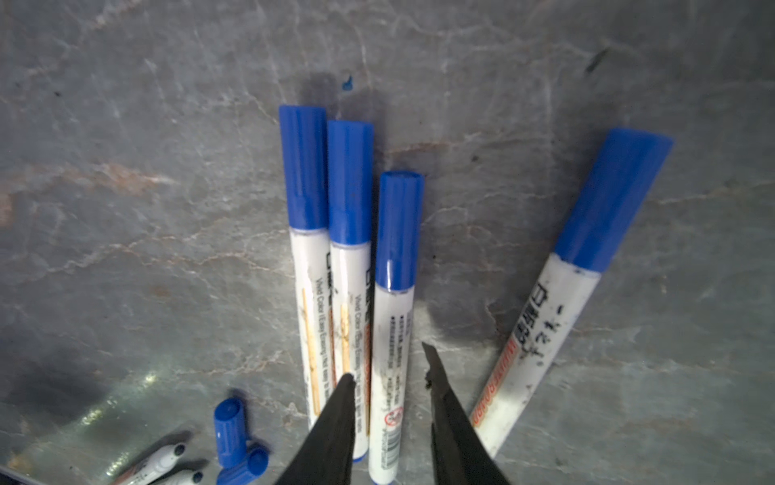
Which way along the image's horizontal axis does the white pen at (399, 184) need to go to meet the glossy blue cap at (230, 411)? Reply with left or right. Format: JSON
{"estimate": "left"}
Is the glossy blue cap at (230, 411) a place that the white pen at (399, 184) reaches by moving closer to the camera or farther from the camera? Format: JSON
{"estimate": "farther"}
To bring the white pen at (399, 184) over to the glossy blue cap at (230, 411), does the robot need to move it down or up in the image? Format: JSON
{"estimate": "down"}
